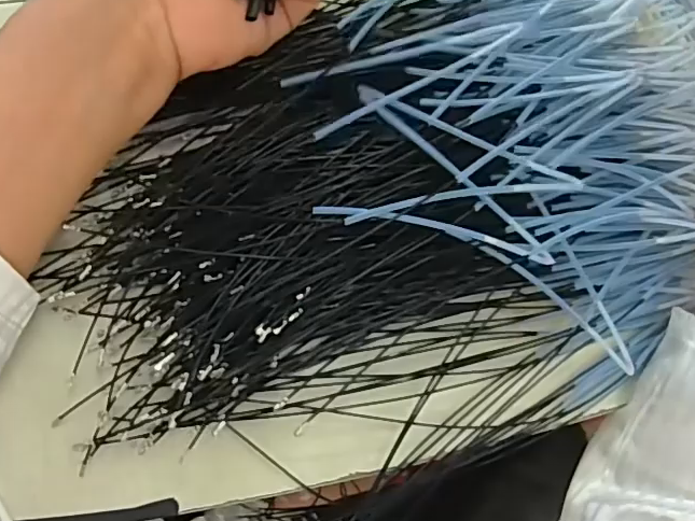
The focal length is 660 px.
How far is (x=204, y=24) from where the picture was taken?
198mm

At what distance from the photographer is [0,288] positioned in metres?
0.188

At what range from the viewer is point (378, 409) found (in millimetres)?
251

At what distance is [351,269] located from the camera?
24.3 centimetres

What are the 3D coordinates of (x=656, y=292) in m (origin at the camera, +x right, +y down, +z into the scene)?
(0.144, 0.011, 0.283)

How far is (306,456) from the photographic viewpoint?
0.247 meters

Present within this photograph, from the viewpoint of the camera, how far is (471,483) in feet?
1.811

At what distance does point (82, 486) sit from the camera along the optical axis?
0.221 meters

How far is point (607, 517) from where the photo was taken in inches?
10.10

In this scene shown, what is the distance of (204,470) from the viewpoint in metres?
0.237
